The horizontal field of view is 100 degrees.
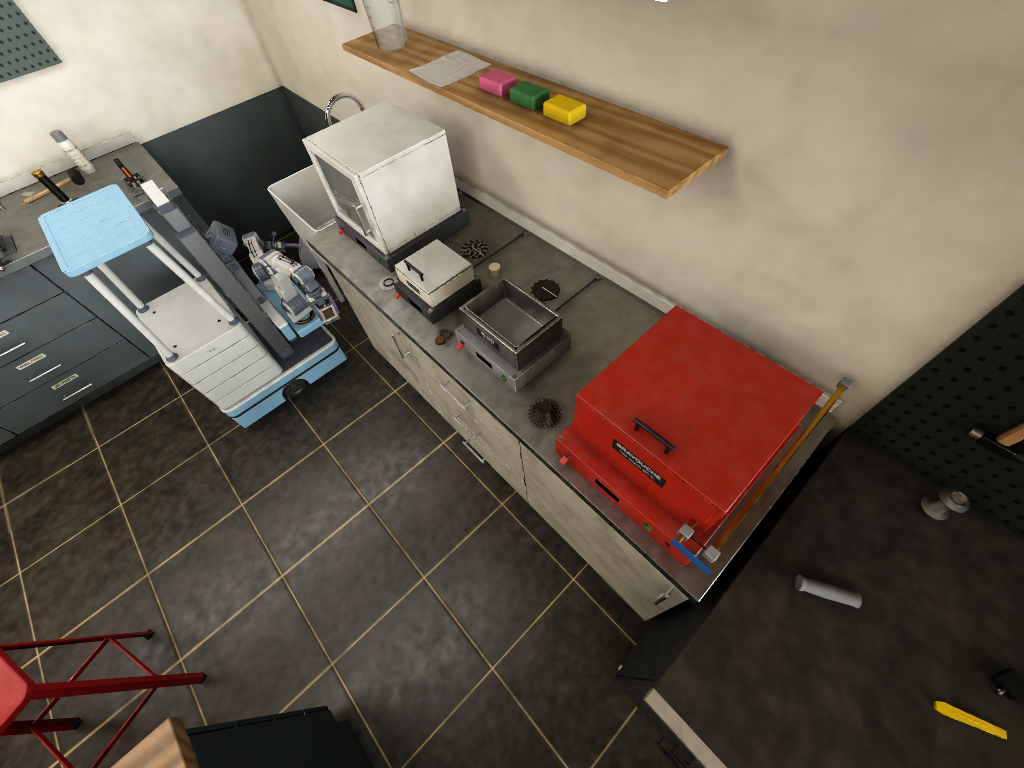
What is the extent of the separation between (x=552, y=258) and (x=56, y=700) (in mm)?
2527

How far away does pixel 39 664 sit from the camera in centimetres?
187.3

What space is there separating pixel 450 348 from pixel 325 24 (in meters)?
1.77

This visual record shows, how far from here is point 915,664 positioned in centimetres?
92.5

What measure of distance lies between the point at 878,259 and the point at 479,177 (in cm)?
144.7

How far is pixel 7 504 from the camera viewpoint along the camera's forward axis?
7.588 feet

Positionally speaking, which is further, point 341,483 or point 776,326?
point 341,483

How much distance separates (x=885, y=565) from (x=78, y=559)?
10.648 feet

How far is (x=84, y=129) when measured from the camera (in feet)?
7.88

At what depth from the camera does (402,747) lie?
5.317ft

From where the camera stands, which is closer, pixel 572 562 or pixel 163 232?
pixel 572 562

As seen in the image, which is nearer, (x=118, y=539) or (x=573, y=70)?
(x=573, y=70)

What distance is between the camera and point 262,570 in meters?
2.02

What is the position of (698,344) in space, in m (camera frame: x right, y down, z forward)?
(0.471, -0.100, 1.087)

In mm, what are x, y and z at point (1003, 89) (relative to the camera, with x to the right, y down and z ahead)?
(754, -452, 660)

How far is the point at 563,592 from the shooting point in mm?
1867

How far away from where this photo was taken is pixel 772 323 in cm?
121.4

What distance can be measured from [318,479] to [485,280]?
1.40m

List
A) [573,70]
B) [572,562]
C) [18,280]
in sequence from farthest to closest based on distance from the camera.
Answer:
[18,280] → [572,562] → [573,70]

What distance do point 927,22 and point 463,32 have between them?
1238 mm

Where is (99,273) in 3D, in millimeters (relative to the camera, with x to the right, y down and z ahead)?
(-2168, -581, 2261)

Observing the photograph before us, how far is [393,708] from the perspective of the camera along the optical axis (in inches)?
66.48

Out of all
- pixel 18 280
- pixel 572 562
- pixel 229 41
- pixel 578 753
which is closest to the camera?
pixel 578 753
